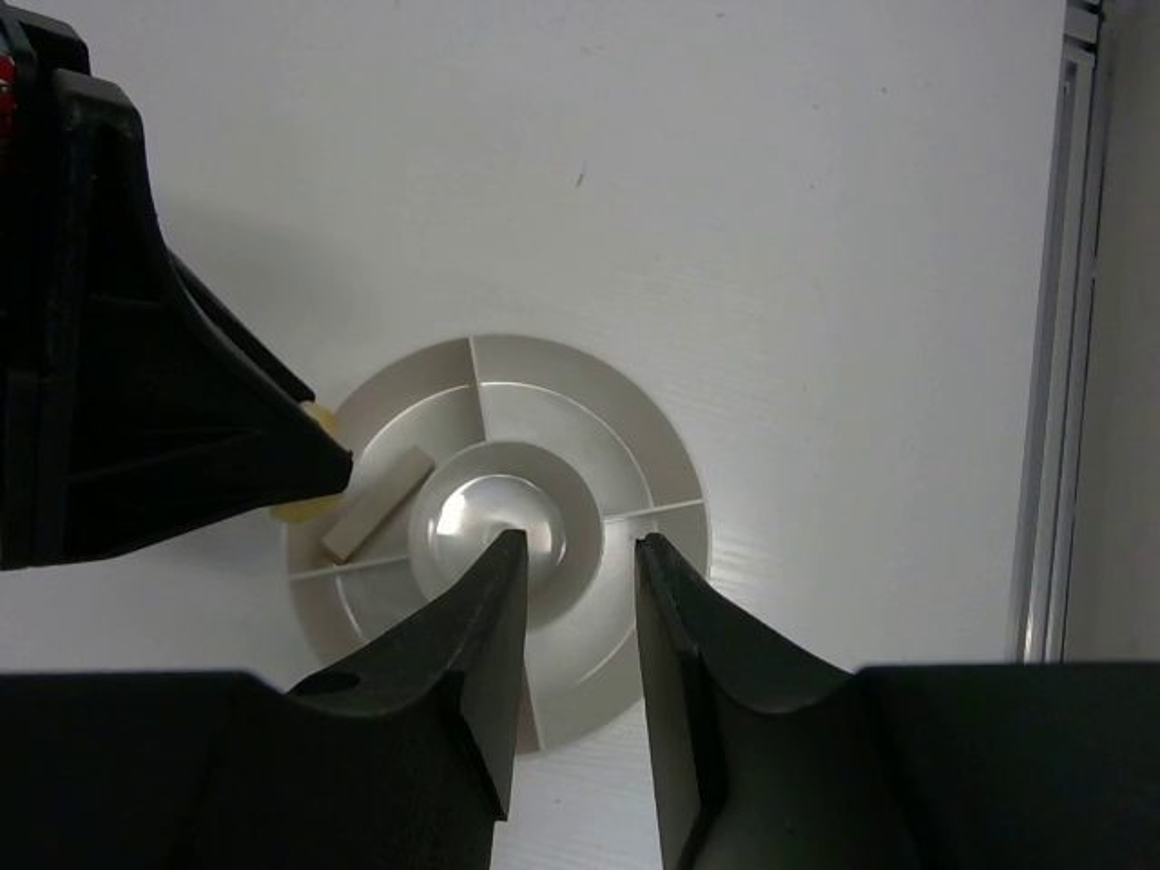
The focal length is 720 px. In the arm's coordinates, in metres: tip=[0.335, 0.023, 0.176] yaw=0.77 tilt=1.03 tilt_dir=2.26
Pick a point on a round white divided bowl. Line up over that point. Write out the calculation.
Round white divided bowl: pixel (577, 484)
Where the gripper would land: (547, 554)
Gap right in the image: about 0.009 m
Gap up in the image: about 0.022 m
Image right, in the arm's axes = (cos(yaw), sin(yaw)) = (cos(0.77), sin(0.77)) = (0.718, 0.696)
Image up, in the arm's axes = (-sin(yaw), cos(yaw)) = (-0.696, 0.718)
Move = gap right * image right + gap up * image up = 0.009 * (0.718, 0.696) + 0.022 * (-0.696, 0.718) = (-0.009, 0.022) m
New position = tip + move = (0.335, 0.023) + (-0.009, 0.022) = (0.326, 0.045) m
Distance to move = sqrt((-0.009)^2 + 0.022^2) = 0.024 m
Lined up before moving (within 0.02 m)? 0.024 >= 0.02, so no
